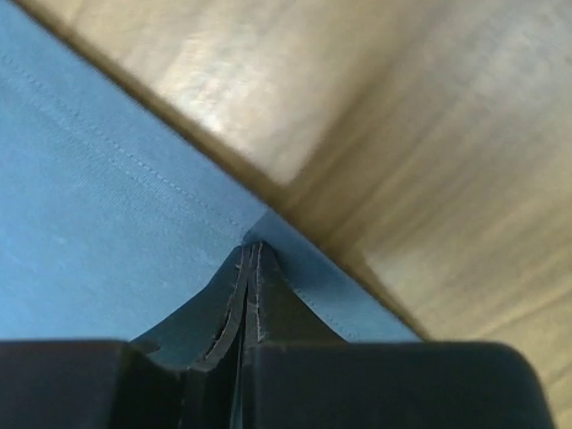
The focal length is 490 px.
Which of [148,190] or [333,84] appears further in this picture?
[148,190]

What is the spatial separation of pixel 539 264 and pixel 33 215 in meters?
0.157

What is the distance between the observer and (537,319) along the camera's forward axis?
0.478 feet

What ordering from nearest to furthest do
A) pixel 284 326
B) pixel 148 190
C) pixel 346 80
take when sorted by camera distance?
pixel 284 326 → pixel 346 80 → pixel 148 190

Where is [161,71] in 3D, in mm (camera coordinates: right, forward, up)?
(-34, 128, 39)

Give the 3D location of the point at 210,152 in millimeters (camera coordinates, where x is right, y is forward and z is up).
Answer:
(-22, 137, 18)

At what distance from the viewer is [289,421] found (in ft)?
0.102

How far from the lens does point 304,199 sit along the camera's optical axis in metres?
0.139

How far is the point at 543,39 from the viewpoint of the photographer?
11.0 cm

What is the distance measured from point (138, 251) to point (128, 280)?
0.014 meters

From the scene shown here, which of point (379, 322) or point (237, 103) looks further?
point (379, 322)

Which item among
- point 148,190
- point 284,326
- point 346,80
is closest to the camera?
point 284,326

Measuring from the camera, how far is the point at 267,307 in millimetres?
94

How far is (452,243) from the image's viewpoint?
0.453 ft

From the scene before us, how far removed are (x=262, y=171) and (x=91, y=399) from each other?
0.108m

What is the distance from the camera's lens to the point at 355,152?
130 mm

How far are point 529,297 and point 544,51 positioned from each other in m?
0.070

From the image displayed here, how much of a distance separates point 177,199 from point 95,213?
30 mm

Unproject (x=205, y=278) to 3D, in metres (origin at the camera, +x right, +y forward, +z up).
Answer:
(-0.026, 0.158, -0.021)

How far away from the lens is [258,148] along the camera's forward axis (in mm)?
134

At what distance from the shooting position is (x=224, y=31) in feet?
0.395

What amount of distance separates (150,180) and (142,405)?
11.3 centimetres
